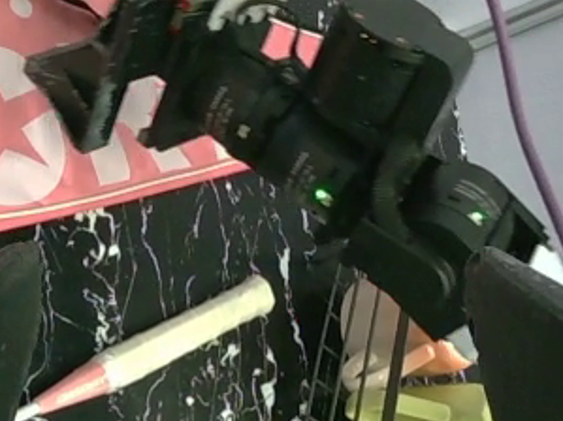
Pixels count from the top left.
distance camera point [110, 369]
approximately 44.7 cm
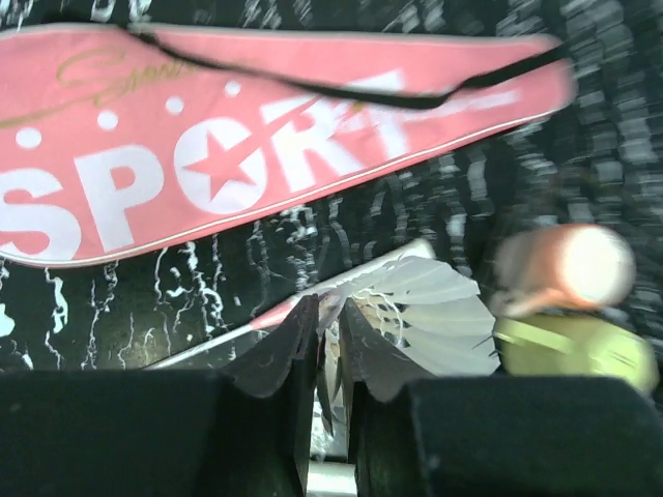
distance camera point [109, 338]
approximately 39.3 cm
